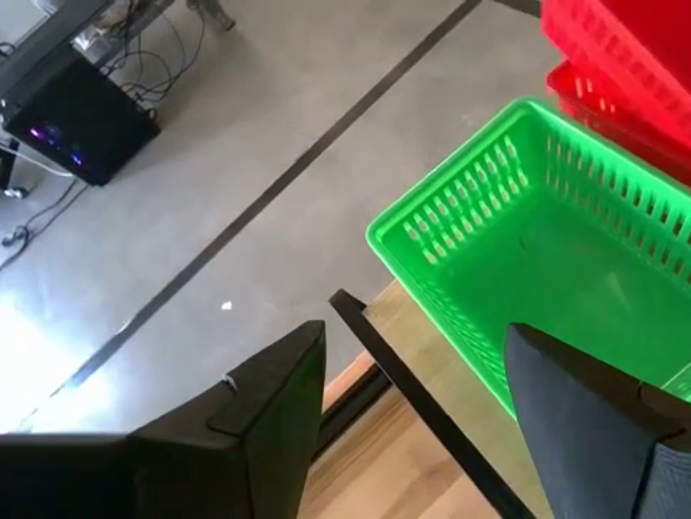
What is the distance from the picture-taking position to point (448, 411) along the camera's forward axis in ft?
0.795

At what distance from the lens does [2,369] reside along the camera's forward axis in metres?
2.322

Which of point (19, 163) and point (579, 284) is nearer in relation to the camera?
point (579, 284)

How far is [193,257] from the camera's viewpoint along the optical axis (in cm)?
205.3

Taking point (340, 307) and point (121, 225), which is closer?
point (340, 307)

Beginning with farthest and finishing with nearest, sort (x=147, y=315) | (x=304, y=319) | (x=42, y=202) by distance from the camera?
(x=42, y=202) → (x=147, y=315) → (x=304, y=319)

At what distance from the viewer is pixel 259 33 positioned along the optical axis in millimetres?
2631

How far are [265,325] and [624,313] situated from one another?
5.118ft

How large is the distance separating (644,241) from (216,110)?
253.0cm

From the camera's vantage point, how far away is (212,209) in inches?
84.21

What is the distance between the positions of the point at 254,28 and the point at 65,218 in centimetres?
149.2

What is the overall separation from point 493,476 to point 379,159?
5.426 ft

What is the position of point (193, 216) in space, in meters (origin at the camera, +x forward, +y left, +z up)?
(2.178, 0.685, 0.193)

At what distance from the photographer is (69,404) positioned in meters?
2.000

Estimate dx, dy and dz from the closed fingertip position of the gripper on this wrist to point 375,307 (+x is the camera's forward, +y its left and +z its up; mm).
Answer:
(185, 0, -10)

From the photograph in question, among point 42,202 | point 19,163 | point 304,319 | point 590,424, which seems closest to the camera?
point 590,424

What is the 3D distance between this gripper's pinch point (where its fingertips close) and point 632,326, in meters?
0.165

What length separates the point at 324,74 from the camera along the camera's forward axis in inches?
86.78

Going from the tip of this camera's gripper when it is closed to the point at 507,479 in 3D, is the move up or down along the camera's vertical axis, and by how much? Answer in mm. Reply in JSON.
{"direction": "down", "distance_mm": 85}

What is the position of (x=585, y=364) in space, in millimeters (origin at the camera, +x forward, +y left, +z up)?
(79, -42, -18)

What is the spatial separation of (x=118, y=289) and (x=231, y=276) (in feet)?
2.141

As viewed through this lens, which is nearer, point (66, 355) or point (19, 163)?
point (66, 355)

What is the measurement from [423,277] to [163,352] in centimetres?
183.1

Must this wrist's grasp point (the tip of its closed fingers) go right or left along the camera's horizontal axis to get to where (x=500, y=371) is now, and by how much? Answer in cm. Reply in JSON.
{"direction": "right", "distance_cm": 5.2}

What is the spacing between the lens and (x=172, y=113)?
267.9 centimetres

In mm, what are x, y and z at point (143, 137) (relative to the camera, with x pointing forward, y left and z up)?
(2673, 1116, 675)

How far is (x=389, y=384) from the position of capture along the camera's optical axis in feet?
1.365
